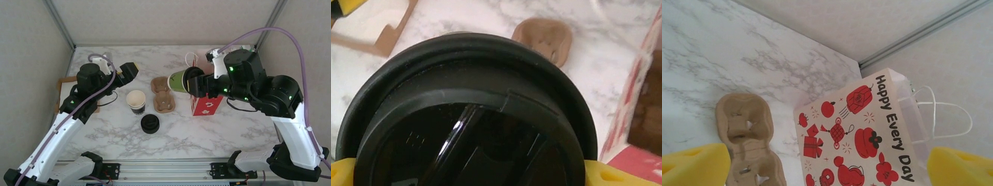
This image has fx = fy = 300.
In the wrist camera frame, the gripper points at the black lid @ (470, 158) by going up.
